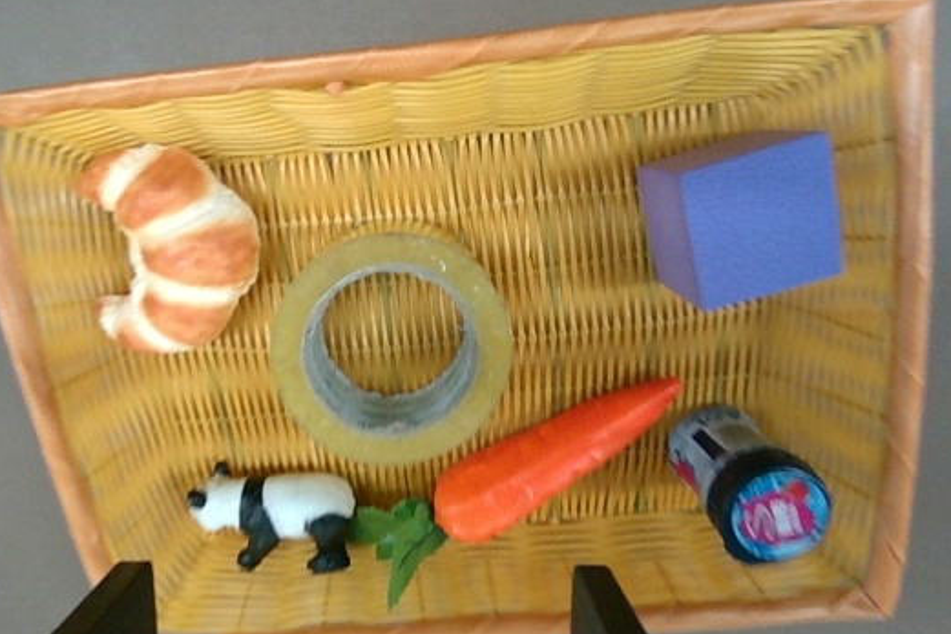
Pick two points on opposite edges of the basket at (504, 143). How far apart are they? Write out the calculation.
Actual span ≈ 39.8 cm
Endpoints: (26, 400), (927, 297)
Apparent span = √((927 - 26)² + (400 - 297)²) = 907 px
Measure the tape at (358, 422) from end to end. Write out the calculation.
Actual span ≈ 11.0 cm
Endpoints: (271, 347), (512, 347)
Apparent span = 512 - 271 = 241 px
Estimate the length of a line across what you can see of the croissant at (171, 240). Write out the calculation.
Actual span ≈ 9.5 cm
Endpoints: (156, 145), (190, 348)
Apparent span = √((190 - 156)² + (348 - 145)²) = 206 px
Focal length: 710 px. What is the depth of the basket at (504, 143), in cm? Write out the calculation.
Depth = focal length × actual span / apparent span = 710 × 39.8 / 907 = 31.2 cm
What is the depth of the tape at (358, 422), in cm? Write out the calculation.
Depth = focal length × actual span / apparent span = 710 × 11.0 / 241 = 32.4 cm
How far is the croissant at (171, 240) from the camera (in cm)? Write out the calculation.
Depth = focal length × actual span / apparent span = 710 × 9.5 / 206 = 32.7 cm
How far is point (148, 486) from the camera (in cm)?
38.2
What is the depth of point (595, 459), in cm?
36.0
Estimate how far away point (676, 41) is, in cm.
27.6
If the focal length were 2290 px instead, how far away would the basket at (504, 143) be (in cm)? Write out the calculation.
Depth = focal length × actual span / apparent span = 2290 × 39.8 / 907 = 100.5 cm
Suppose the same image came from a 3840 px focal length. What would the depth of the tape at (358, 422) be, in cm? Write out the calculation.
Depth = focal length × actual span / apparent span = 3840 × 11.0 / 241 = 175.3 cm
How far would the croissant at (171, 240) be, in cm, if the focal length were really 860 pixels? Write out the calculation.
Depth = focal length × actual span / apparent span = 860 × 9.5 / 206 = 39.7 cm
